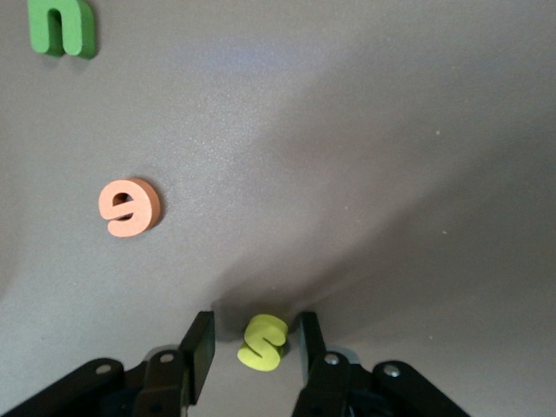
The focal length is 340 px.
[INFO] camera range to the orange letter located at 131,207 (m): 0.149
[INFO] sensor-to-spot at 374,371 distance (m): 0.108
[INFO] the spot at 487,116 camera depth (m): 0.129
[INFO] which farther the spot at 304,361 vs the spot at 29,123: spot at 29,123
[INFO] the spot at 335,384 camera range (m): 0.102
[INFO] viewer distance to the spot at 76,111 (m): 0.153
